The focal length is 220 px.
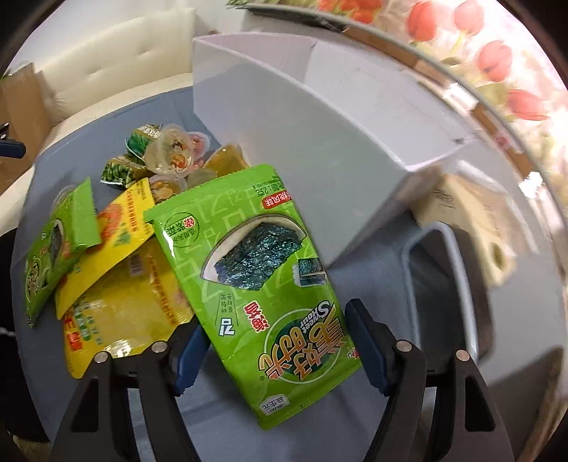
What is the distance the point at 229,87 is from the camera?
15.3 cm

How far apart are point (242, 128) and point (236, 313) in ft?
0.508

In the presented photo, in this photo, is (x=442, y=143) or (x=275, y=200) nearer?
(x=275, y=200)

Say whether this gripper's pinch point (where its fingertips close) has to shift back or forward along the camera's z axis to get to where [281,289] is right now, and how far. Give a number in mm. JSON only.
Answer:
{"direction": "back", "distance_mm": 18}

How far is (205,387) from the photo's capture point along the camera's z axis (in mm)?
130

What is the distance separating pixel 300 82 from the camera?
316mm

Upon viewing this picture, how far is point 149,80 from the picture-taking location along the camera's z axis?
79.0 cm

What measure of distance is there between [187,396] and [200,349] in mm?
77

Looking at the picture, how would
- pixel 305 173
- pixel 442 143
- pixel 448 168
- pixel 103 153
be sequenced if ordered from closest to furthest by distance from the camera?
pixel 305 173 → pixel 448 168 → pixel 442 143 → pixel 103 153

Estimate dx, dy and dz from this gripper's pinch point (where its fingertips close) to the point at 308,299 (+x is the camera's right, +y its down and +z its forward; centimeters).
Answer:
(1.4, -0.8, -1.5)

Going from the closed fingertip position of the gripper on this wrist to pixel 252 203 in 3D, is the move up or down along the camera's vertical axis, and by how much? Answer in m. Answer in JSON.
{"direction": "up", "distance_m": 0.059}

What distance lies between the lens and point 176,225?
0.102m

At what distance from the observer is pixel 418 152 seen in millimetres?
225

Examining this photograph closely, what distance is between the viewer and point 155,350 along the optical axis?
0.071 meters

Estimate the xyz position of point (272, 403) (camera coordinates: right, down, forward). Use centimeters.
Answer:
(-0.4, 8.8, 9.8)

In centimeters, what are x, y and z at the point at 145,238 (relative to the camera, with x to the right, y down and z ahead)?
(-9.1, -0.5, 12.7)

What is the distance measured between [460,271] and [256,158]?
0.648 feet

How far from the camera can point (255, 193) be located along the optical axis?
0.385 ft

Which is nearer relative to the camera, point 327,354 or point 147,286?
point 327,354

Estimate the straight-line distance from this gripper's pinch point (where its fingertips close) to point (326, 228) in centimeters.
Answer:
5.9

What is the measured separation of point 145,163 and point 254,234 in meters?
0.148

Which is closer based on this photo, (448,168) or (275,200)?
(275,200)

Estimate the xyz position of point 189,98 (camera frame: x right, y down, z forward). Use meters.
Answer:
(-0.154, -0.251, 0.287)

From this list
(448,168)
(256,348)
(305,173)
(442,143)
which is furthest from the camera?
(442,143)

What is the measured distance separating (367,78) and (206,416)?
41.7 cm

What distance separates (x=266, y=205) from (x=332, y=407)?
0.525 ft

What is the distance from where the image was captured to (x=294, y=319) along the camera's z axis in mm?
110
